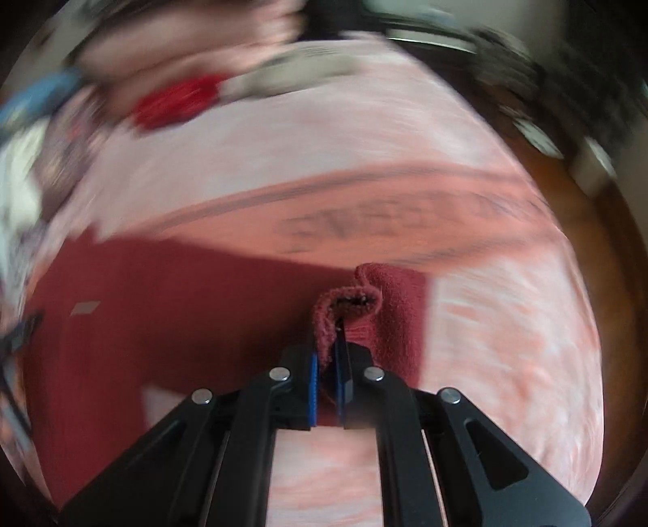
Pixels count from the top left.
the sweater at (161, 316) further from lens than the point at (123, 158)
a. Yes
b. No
b
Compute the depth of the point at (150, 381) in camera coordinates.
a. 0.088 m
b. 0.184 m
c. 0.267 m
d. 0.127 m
b
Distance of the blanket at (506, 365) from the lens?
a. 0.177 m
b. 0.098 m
a
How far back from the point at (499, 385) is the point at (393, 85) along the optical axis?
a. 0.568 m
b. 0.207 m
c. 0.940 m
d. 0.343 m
b
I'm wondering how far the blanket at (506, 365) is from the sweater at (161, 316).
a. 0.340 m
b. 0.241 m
a
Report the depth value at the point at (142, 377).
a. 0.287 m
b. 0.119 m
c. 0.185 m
c
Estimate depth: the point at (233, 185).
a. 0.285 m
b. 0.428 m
a
